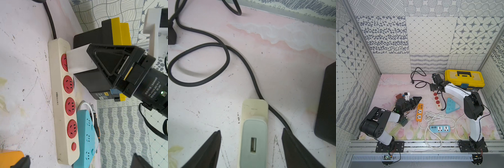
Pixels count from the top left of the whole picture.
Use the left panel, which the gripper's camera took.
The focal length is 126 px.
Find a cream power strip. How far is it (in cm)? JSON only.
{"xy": [62, 103], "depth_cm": 25.7}
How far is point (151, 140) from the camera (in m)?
0.68
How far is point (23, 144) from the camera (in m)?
0.18
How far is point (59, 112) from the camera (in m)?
0.26
